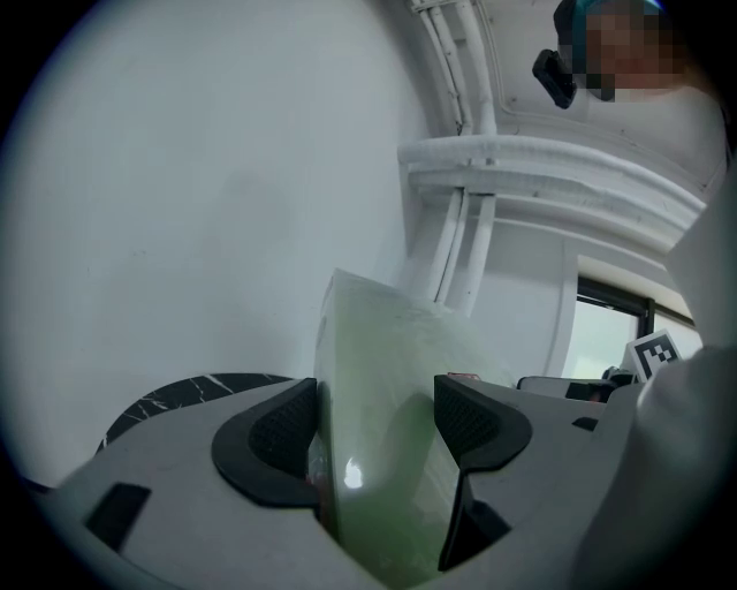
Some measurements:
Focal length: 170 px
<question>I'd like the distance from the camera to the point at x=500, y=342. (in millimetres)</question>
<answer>836 millimetres</answer>
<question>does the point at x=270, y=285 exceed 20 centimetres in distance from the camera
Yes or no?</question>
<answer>Yes</answer>
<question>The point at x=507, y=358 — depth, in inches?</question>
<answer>31.3 inches</answer>
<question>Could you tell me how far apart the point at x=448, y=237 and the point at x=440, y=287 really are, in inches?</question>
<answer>11.6 inches</answer>
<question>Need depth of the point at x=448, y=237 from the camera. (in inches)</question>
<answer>35.5 inches</answer>
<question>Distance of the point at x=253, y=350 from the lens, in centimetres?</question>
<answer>50.0 centimetres</answer>
